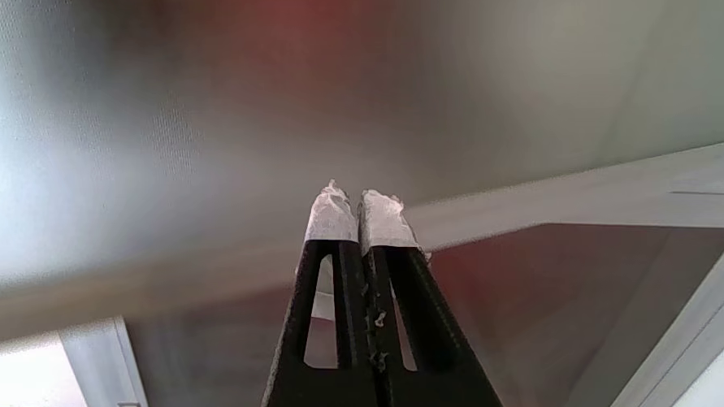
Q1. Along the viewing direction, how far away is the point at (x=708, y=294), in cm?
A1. 50.2cm

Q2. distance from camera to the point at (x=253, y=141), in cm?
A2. 35.7cm

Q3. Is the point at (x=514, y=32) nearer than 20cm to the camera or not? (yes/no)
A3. no

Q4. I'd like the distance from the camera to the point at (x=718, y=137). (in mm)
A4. 401mm

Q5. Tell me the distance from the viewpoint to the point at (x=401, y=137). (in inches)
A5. 13.9in

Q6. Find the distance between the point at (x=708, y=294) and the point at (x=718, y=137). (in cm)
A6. 17.6cm

